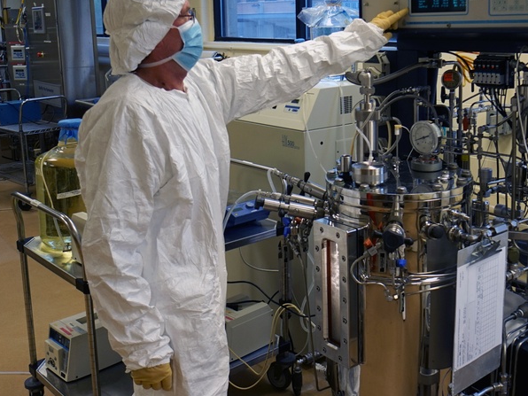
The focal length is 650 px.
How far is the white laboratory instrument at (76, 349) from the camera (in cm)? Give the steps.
Edge pixels: (45, 359), (107, 334)
Real size ≈ 23.5 cm
Size in the image = √((107 - 45)² + (359 - 334)²) = 67 px
Distance = focal length × real size / size in the image = 650 × 23.5 / 67 = 228.0 cm
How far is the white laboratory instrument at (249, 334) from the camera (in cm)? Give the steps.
Edge pixels: (248, 302), (248, 354)
Real size ≈ 20.3 cm
Size in the image = 354 - 302 = 52 px
Distance = focal length × real size / size in the image = 650 × 20.3 / 52 = 253.8 cm
